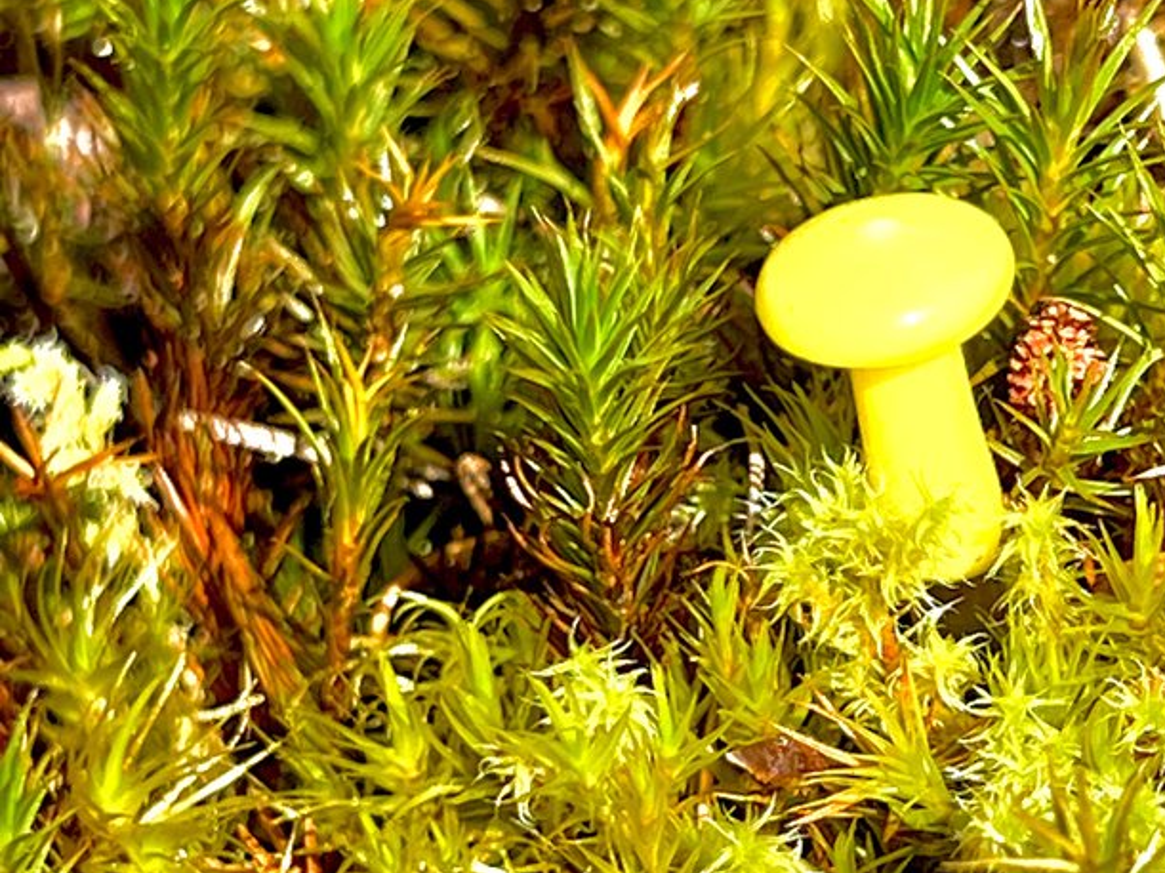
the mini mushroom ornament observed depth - 8.2 in.
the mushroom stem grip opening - 0.3 in.
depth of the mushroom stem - 8.7 in.
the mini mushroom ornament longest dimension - 1.0 in.
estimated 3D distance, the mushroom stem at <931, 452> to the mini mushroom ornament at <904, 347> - 0.6 in.
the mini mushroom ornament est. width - 0.5 in.
